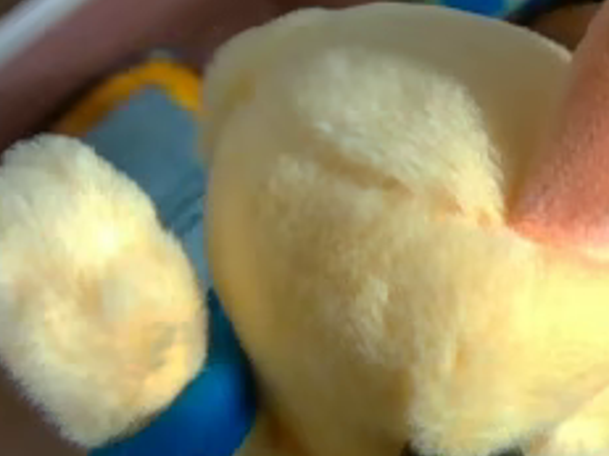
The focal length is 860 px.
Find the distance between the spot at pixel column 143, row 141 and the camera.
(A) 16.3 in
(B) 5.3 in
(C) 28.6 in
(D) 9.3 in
D
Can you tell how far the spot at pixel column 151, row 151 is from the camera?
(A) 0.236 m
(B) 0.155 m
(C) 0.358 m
A
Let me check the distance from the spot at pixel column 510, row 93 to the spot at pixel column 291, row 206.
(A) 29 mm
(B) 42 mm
A
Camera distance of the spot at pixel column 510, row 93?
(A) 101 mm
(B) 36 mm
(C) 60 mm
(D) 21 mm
A
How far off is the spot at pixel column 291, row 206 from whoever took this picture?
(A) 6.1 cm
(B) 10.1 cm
B
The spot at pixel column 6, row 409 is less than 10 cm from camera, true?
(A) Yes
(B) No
B
